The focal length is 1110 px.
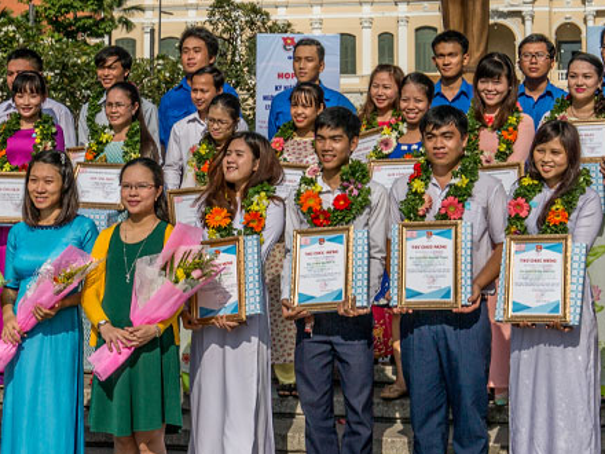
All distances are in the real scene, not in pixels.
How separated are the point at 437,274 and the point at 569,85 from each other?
2055 millimetres

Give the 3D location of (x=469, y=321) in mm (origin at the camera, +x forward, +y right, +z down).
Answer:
(5160, 769, 432)

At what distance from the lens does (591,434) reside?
4997mm

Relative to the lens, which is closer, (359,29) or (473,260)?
(473,260)

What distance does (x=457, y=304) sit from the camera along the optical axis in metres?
5.01

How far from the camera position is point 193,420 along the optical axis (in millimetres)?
5371

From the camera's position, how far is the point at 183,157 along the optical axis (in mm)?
7185

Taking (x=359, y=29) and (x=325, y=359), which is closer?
(x=325, y=359)

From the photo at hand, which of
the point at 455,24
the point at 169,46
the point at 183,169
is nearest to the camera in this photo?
the point at 183,169

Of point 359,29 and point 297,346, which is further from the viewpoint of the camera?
point 359,29

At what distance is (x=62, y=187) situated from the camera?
512cm

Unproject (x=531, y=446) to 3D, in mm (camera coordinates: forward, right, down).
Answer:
(5048, 1024, 979)

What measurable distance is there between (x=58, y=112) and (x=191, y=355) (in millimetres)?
2713

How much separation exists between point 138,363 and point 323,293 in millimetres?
899

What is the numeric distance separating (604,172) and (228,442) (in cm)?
259

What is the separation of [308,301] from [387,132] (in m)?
2.32

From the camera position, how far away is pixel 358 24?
2301 inches

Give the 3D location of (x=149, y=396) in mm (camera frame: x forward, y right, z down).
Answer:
(5001, -690, 761)

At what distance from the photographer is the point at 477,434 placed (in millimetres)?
5181

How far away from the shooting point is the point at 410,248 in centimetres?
506

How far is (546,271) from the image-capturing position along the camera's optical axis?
481 cm

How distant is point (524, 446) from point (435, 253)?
0.95m

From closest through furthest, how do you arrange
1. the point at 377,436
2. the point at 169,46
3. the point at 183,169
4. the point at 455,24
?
the point at 377,436 < the point at 183,169 < the point at 455,24 < the point at 169,46
